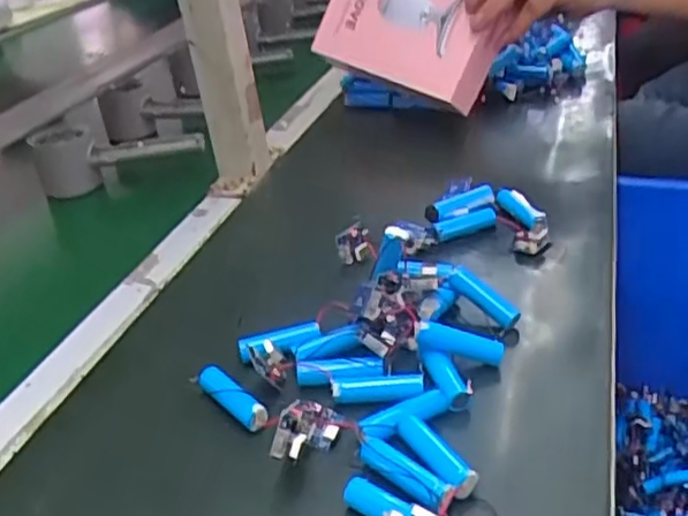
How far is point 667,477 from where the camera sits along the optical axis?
31.28 inches

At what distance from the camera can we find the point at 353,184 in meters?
0.740

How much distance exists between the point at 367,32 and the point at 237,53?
0.582ft

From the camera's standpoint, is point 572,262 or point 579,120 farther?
point 579,120

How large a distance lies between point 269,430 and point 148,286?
0.611 feet

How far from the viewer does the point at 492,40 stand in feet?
2.319

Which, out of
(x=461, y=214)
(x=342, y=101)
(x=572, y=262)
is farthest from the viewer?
(x=342, y=101)

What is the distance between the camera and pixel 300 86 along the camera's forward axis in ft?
3.212

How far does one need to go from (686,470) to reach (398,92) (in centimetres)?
50.6

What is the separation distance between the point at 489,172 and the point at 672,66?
0.450 meters

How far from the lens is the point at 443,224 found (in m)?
0.543

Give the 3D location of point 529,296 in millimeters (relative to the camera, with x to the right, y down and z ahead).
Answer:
(121, 25, 482)

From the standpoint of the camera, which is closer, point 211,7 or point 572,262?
point 572,262

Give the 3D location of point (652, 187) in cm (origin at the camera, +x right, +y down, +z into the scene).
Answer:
(33.8, -7.8, 80.9)

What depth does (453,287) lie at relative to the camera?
46.2 cm

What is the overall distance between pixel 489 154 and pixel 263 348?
0.481 meters

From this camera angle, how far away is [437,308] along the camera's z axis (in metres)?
0.439

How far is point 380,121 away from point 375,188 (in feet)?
0.302

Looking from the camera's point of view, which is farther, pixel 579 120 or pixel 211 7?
pixel 579 120

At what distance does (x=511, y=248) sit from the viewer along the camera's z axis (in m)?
0.530

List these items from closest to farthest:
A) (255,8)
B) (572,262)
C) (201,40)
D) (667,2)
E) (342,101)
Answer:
(572,262) < (201,40) < (667,2) < (342,101) < (255,8)

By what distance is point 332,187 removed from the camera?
0.748 metres

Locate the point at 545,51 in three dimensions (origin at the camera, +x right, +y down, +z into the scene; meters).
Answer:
(0.222, -0.228, 0.814)
